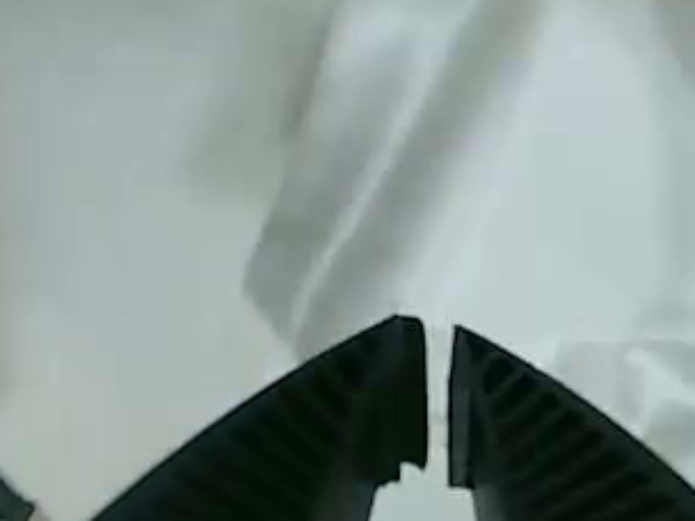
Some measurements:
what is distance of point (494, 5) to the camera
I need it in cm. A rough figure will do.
It's about 16cm away.
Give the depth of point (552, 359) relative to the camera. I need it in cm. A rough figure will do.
Somewhere near 20cm.
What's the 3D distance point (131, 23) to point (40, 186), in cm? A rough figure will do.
They're about 4cm apart.
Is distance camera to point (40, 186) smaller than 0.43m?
Yes
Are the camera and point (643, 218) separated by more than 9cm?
Yes
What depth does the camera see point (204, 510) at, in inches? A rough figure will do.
I'd estimate 4in.
